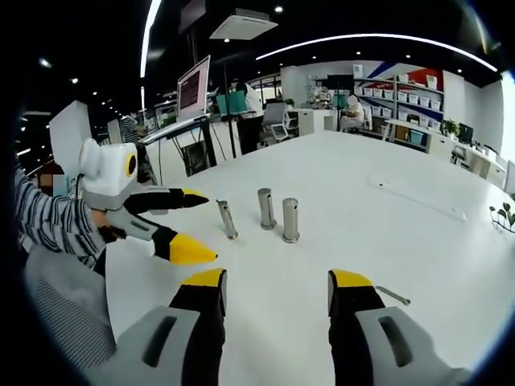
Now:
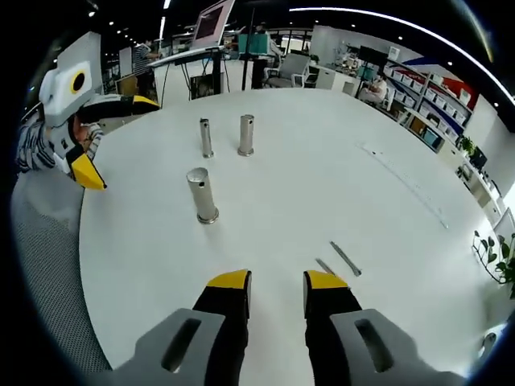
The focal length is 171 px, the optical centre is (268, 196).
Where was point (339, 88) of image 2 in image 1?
[321, 125]
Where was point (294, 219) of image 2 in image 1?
hidden
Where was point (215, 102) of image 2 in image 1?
[218, 175]
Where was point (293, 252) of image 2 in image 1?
hidden
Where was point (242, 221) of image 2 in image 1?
[291, 296]
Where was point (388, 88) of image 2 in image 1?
[364, 108]
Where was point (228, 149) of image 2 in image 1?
[252, 225]
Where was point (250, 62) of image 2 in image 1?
[234, 122]
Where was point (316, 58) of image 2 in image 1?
[291, 101]
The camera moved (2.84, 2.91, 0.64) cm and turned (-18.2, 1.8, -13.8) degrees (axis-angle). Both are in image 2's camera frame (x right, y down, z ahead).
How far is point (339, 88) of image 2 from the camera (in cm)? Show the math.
Same point in image 1: (321, 125)
Lens distortion: too large to triangulate
Depth by eye ≈ 265.4 cm
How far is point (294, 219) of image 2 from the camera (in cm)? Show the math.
Same point in image 1: hidden, so can't triangulate
Depth by eye ≈ 19.6 cm
